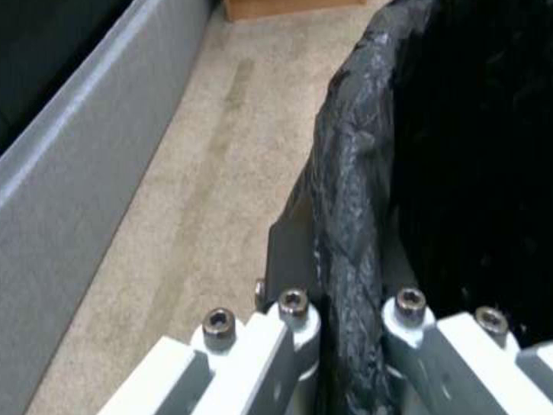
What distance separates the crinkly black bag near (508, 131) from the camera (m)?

0.184 m

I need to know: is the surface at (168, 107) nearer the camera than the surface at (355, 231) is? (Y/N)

N

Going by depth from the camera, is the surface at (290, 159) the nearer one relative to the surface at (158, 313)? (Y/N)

N

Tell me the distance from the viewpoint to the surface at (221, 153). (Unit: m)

0.728 m

